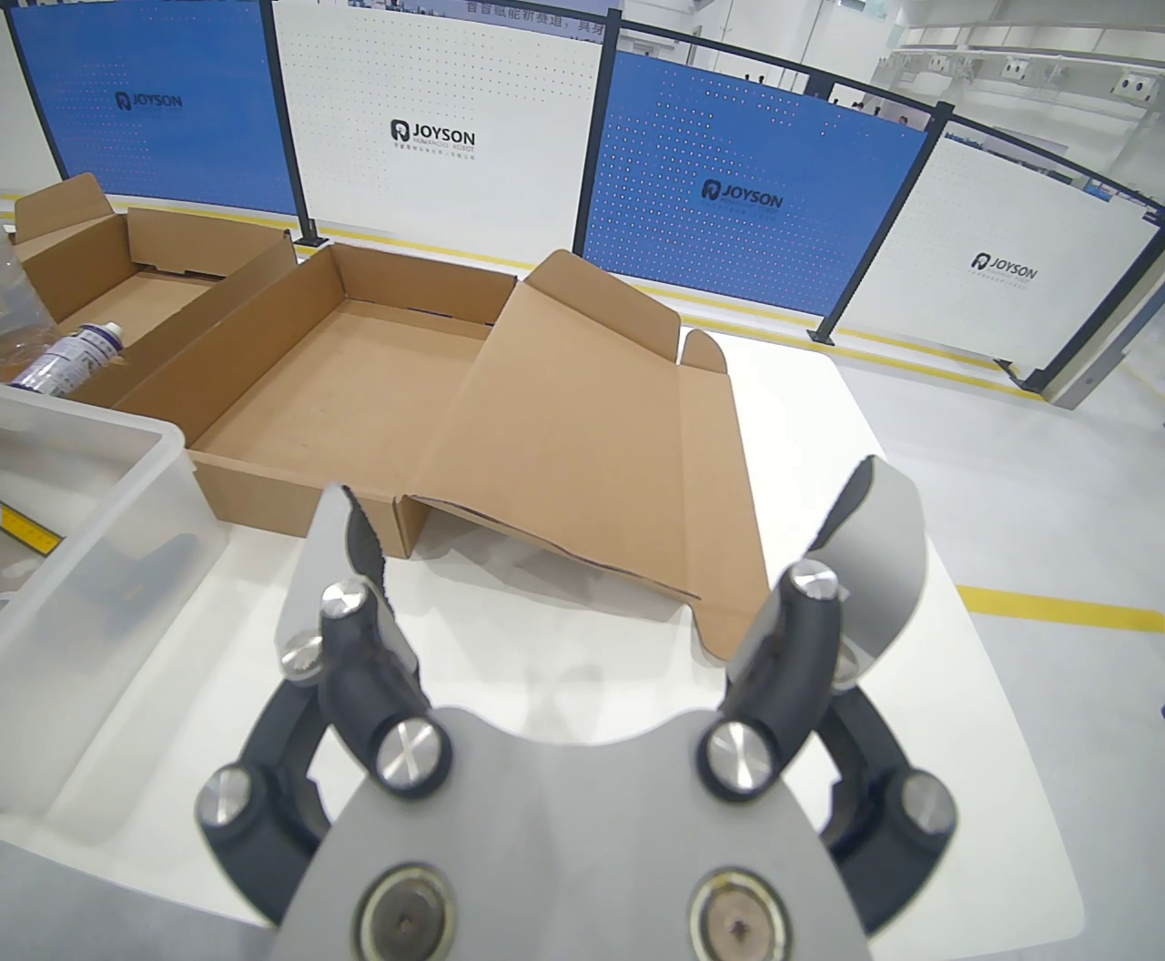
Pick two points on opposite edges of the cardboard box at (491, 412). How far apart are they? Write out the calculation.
Physical span ≈ 48.3 cm
Edges: (207, 333), (748, 484)
Span in the image = sqrt((748 - 207)^2 + (484 - 333)^2) = 562 px
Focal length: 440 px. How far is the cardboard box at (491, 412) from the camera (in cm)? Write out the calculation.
Distance = focal length * physical span / span in the image = 440 * 48.3 / 562 = 37.8 cm
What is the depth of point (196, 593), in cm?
26.2
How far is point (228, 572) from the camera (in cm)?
27.6
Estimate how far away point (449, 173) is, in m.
2.142
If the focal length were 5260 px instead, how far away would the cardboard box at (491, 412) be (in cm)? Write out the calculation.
Distance = focal length * physical span / span in the image = 5260 * 48.3 / 562 = 452.1 cm
